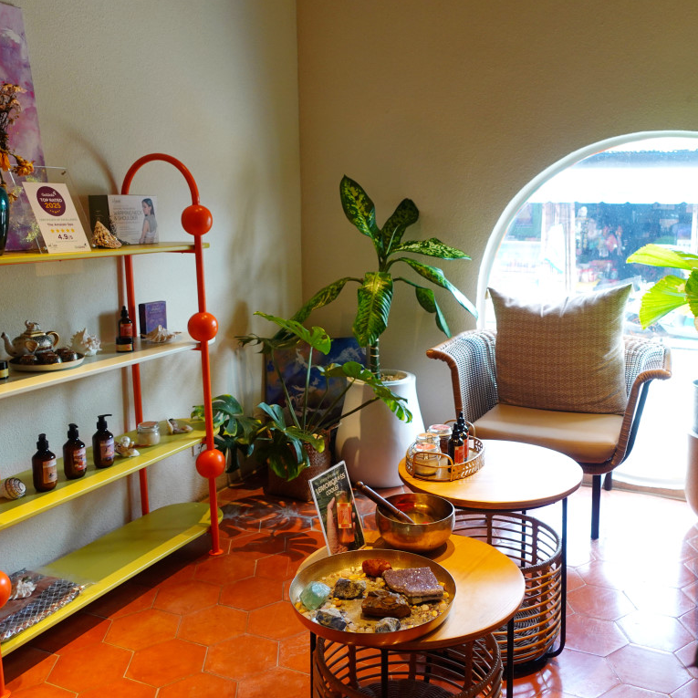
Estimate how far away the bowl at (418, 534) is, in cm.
166.0
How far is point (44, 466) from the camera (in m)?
2.00
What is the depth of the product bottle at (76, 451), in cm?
221.0
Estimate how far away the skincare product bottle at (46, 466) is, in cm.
203.2
